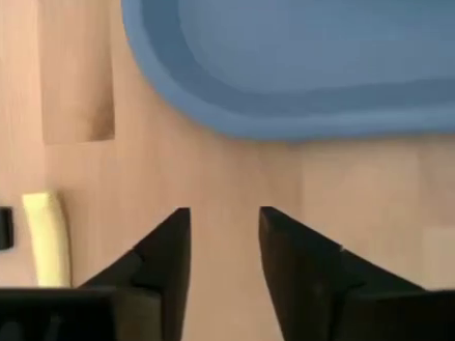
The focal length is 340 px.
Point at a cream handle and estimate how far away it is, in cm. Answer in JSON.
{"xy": [47, 248], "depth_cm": 19.4}
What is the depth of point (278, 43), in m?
0.158
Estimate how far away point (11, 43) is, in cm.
20.9
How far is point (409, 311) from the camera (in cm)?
4.3
